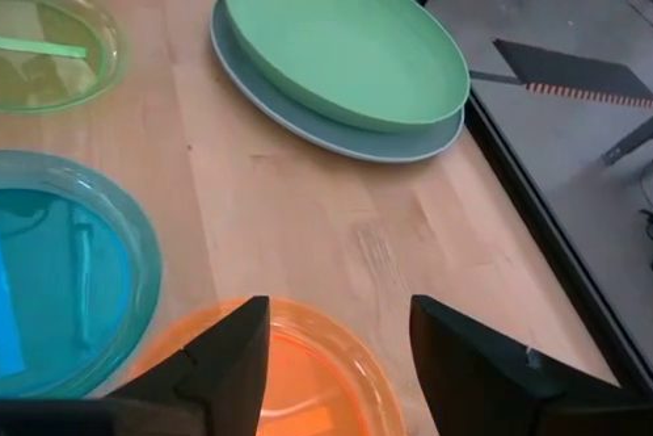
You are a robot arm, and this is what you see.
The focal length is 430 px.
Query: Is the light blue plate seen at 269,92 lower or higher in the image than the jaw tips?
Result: higher
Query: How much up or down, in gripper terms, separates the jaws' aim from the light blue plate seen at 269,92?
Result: up: 4.7 centimeters
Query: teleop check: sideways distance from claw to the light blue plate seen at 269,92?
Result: left: 3.3 centimeters
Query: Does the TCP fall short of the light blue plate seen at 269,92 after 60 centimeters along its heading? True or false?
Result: false
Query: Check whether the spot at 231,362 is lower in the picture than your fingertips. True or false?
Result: true
